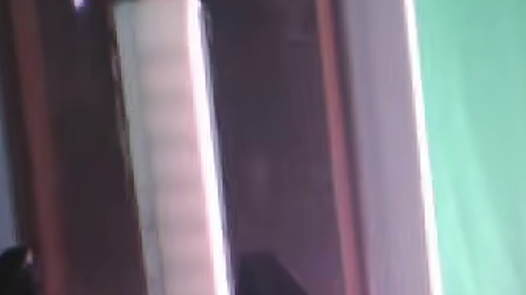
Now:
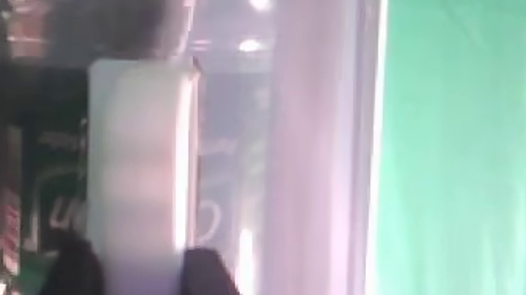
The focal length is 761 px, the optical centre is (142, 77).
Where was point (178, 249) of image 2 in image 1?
moved
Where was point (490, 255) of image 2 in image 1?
out of view
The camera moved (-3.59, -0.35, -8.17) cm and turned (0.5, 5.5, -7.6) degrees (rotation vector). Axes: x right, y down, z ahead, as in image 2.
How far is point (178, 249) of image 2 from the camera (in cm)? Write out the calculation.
In image 1: it moved, so can't triangulate
Estimated depth ≈ 10.6 cm
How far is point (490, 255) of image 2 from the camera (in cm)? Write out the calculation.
In image 1: out of view, so can't triangulate
Estimated depth ≈ 46.8 cm
